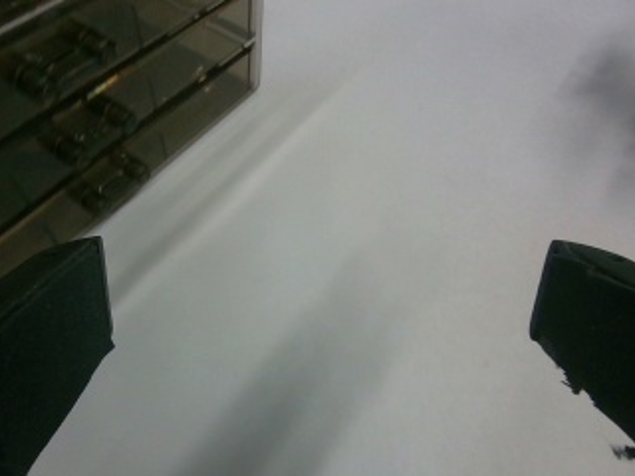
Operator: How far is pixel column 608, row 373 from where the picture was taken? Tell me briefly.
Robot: From the viewpoint of this photo, pixel column 608, row 373 is 3.0 inches away.
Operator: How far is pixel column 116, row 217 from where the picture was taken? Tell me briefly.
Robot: From the viewpoint of this photo, pixel column 116, row 217 is 8.2 inches away.
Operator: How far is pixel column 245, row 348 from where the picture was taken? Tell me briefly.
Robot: From the viewpoint of this photo, pixel column 245, row 348 is 7.4 inches away.
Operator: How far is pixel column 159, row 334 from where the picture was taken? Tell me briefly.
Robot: From the viewpoint of this photo, pixel column 159, row 334 is 7.2 inches away.
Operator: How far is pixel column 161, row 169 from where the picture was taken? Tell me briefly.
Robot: From the viewpoint of this photo, pixel column 161, row 169 is 8.9 inches away.
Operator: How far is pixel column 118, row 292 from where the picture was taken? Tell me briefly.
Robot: From the viewpoint of this photo, pixel column 118, row 292 is 7.5 inches away.
